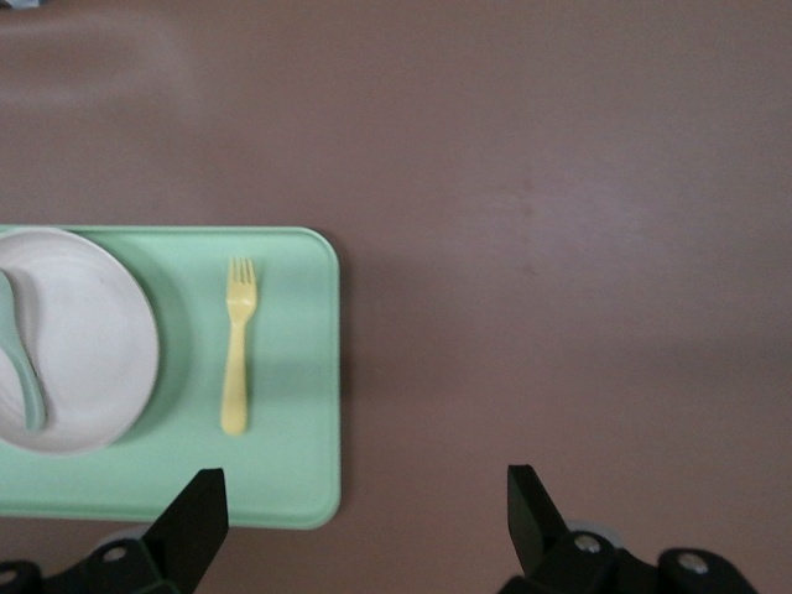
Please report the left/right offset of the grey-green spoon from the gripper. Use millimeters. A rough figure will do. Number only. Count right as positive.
-325
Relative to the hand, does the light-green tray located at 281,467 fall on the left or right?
left
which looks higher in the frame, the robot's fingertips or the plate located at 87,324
the plate located at 87,324
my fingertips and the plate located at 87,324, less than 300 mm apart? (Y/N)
N
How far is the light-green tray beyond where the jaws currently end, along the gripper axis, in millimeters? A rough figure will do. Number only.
253
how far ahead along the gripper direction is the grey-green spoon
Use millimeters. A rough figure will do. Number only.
253
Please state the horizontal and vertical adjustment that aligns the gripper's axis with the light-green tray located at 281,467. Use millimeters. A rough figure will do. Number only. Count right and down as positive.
(-92, 121)
